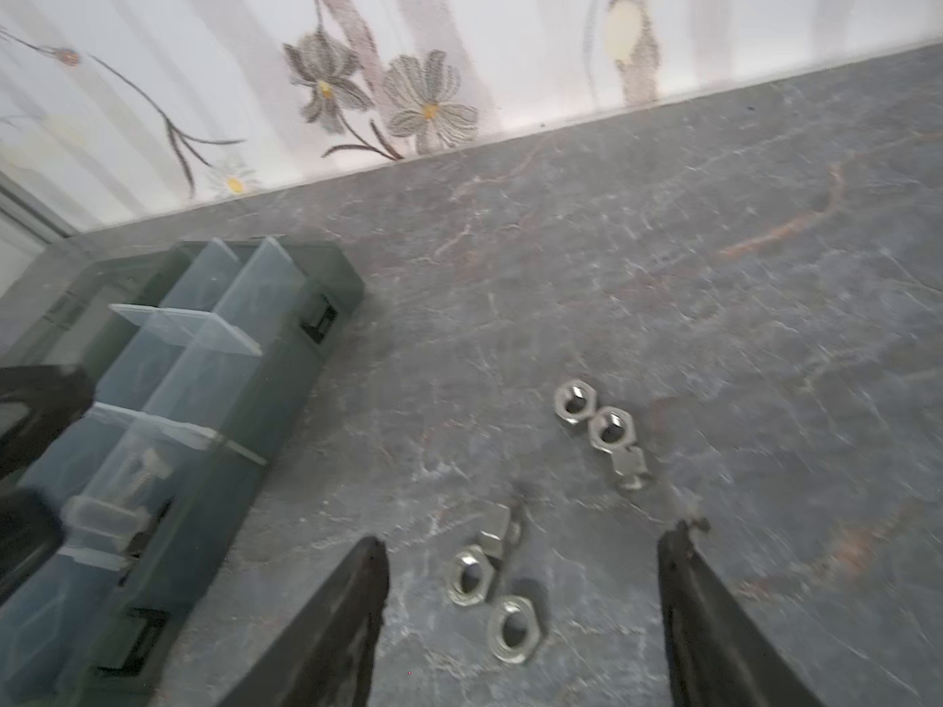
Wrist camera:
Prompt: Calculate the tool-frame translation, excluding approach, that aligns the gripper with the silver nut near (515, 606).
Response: right 0.1 centimetres; down 13.5 centimetres

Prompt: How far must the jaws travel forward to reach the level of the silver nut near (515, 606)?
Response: around 7.6 centimetres

